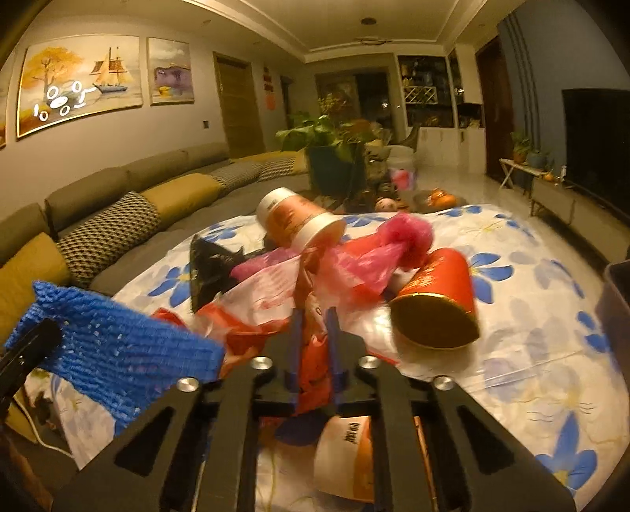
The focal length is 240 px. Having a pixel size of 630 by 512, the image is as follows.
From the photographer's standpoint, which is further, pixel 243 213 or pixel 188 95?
pixel 188 95

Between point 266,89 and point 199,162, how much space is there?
7.690 feet

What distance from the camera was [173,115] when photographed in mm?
1754

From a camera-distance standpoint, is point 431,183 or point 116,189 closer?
point 116,189

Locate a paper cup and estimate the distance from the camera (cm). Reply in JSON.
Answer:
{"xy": [347, 453], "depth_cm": 9.0}

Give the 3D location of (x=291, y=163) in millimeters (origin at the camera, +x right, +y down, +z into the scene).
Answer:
(-213, -859, 2096)

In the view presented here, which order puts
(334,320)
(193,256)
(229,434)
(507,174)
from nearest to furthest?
1. (229,434)
2. (334,320)
3. (193,256)
4. (507,174)

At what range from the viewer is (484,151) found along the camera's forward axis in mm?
3173

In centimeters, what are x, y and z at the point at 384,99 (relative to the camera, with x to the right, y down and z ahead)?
(138.8, -315.7, 396.4)

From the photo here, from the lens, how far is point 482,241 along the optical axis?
288mm

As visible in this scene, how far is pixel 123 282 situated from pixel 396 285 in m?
0.960

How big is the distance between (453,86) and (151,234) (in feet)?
16.859

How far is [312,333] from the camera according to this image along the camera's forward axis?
113mm

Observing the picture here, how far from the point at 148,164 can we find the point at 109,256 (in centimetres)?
87.9

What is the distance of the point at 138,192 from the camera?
1.365 meters

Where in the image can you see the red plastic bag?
[276,299]

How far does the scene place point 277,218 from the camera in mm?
274

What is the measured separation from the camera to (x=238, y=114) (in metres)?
2.798

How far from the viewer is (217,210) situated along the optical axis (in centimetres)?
144.6
